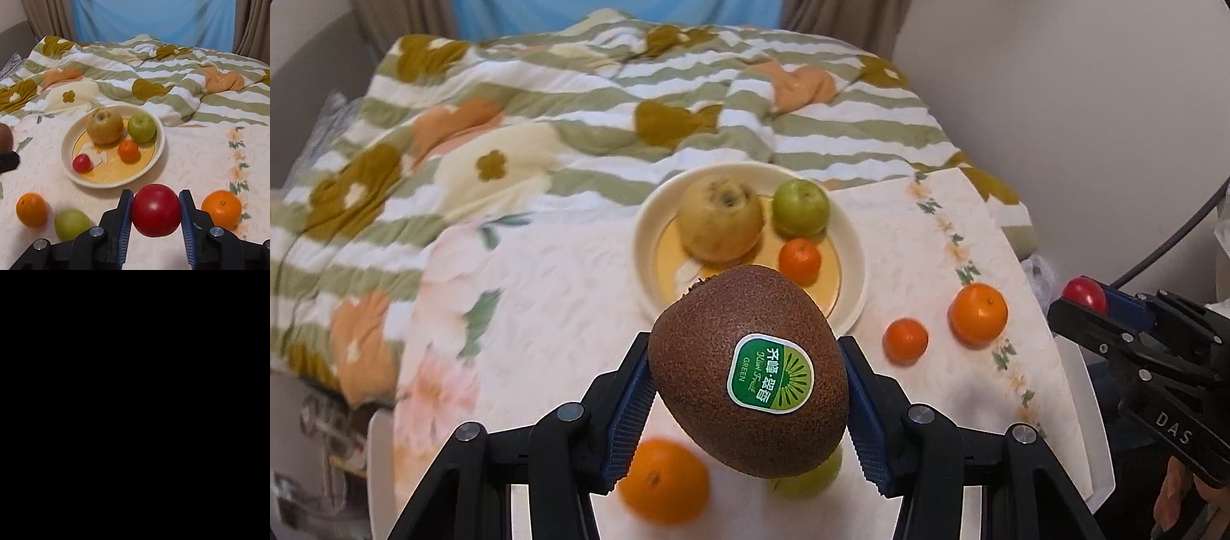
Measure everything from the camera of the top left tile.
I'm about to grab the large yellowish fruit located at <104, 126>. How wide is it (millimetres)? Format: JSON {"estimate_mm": 68}
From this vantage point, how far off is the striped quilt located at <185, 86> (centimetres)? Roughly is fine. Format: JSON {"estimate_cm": 72}
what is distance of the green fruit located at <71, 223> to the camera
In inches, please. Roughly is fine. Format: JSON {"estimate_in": 9}
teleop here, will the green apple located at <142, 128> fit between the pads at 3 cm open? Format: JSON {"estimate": false}
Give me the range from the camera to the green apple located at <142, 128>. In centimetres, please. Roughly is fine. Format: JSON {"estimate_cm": 33}
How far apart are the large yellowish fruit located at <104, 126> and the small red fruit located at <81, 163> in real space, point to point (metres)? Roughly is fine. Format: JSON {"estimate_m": 0.08}
